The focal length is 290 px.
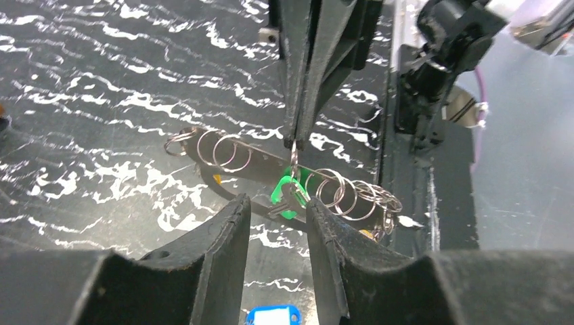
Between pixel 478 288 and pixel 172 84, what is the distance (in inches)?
16.25

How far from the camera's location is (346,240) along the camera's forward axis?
8.7cm

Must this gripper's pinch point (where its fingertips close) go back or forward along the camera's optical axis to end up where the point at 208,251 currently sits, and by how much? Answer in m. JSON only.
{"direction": "back", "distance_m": 0.073}

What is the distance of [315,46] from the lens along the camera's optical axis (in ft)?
0.49

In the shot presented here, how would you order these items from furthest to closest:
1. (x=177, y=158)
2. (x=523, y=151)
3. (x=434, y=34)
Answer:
(x=523, y=151) > (x=434, y=34) > (x=177, y=158)

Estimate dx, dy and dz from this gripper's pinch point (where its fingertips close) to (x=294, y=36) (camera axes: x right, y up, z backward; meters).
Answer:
(0.009, 0.084, -0.002)

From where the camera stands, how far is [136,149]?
0.33 meters

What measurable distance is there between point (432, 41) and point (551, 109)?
28.9cm

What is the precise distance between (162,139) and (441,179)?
347 mm

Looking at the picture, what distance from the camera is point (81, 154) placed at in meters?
0.32

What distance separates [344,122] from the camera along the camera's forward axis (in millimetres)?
398

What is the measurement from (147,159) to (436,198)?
342 mm

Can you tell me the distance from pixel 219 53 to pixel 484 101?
41.8 cm

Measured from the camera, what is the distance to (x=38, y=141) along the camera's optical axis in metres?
0.32

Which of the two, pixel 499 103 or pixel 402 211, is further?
pixel 499 103

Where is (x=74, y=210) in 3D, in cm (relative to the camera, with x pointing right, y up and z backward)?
(-20.4, -4.5, -28.5)

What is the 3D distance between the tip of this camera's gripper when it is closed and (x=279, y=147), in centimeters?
21.5

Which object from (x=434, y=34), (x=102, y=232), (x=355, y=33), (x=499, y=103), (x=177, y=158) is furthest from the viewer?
(x=499, y=103)

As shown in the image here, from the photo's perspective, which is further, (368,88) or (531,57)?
(531,57)

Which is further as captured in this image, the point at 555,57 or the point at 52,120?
the point at 555,57

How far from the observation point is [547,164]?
41.3cm

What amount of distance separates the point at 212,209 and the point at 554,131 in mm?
531

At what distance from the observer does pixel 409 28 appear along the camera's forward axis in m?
0.54

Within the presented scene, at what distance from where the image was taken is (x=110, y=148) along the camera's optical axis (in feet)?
1.07

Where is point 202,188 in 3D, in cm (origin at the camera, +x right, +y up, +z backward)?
(-8.6, -2.5, -31.7)

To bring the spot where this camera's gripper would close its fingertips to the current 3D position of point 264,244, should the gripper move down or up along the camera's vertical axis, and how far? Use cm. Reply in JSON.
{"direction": "down", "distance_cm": 6.2}

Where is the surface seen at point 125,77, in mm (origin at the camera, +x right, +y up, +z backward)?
(-206, 116, -384)
